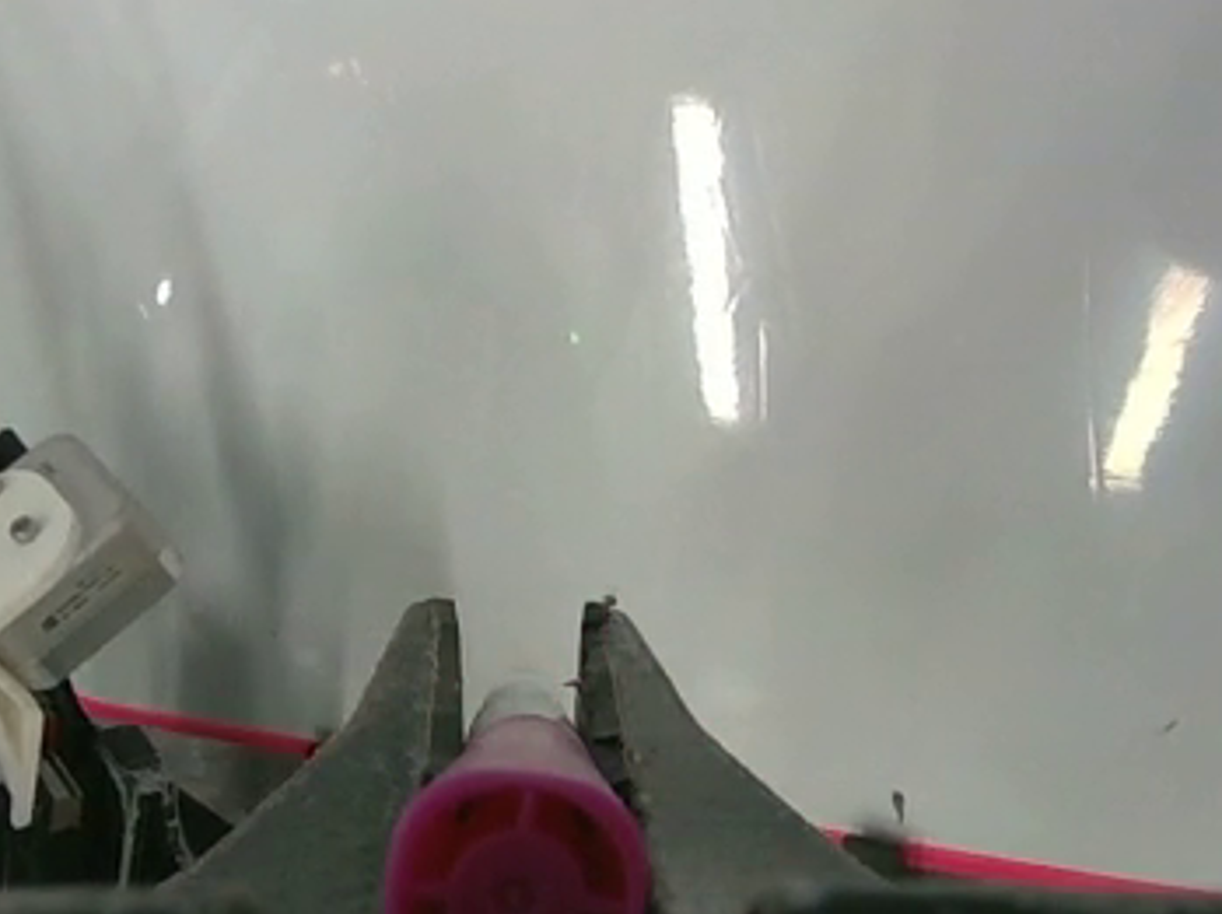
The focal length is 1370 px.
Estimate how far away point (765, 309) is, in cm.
26.9
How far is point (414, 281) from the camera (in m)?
0.306
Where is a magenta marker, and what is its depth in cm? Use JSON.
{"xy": [519, 856], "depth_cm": 7.5}
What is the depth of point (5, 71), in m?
0.340
